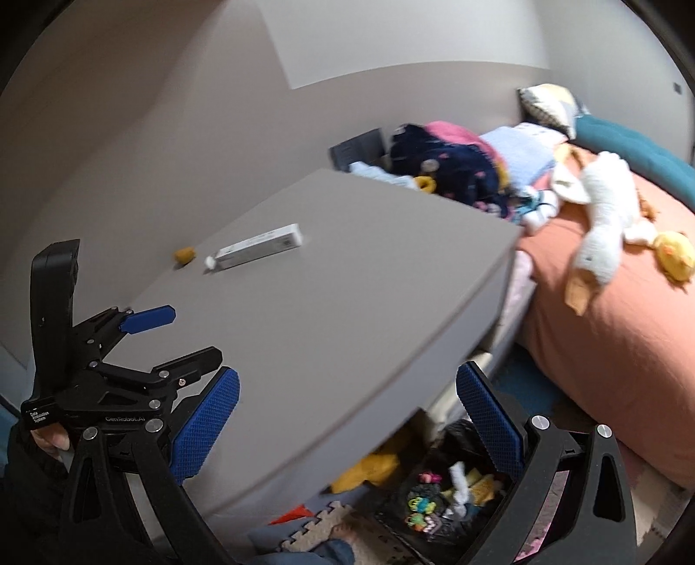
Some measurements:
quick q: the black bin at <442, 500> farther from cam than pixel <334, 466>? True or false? true
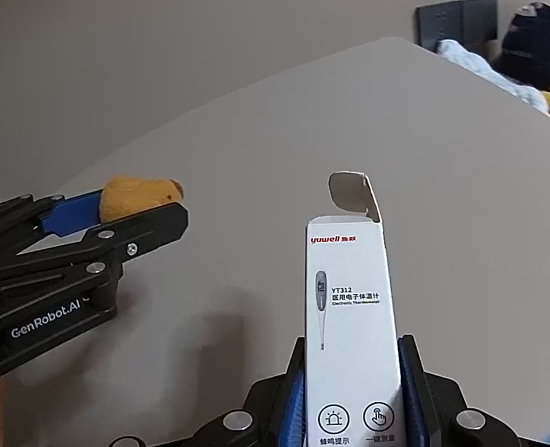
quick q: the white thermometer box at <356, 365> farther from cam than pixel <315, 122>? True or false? false
